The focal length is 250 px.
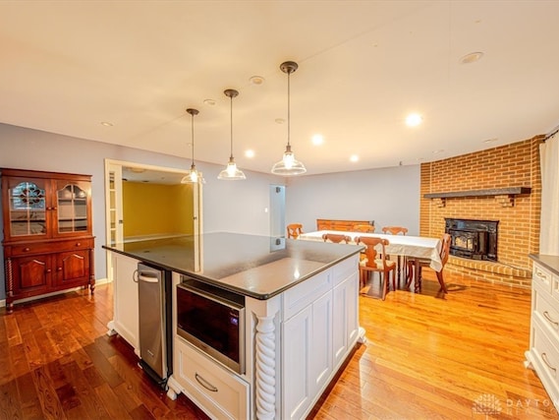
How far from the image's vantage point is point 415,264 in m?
3.67

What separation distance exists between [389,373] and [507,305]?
2.39 meters

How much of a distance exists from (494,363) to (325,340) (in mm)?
1493

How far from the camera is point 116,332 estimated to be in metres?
2.34

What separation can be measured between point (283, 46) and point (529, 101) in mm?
2498

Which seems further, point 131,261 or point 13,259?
point 13,259

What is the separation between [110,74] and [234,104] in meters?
1.03

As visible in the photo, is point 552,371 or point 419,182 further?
point 419,182

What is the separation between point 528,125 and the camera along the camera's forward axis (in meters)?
3.17

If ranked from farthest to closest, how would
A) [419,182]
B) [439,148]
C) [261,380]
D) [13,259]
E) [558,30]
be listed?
[419,182] > [439,148] > [13,259] > [558,30] > [261,380]

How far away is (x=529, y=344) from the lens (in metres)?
2.34

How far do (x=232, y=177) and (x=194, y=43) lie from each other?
1.29 metres

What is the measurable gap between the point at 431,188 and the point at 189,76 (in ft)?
17.5

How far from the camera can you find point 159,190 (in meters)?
9.16

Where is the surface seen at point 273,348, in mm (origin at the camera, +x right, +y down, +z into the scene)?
(-32, 677, 1206)

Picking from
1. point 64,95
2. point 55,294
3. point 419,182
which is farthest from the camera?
point 419,182

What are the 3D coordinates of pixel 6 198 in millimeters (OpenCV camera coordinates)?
(-3133, -135, 2667)

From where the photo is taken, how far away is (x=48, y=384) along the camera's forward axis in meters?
1.67

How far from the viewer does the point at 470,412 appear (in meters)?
1.58

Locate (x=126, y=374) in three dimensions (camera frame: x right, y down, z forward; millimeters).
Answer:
(-1164, 1242, 1810)

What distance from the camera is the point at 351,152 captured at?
4.55 meters

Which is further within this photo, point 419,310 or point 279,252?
point 419,310

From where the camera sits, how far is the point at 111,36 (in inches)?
55.8
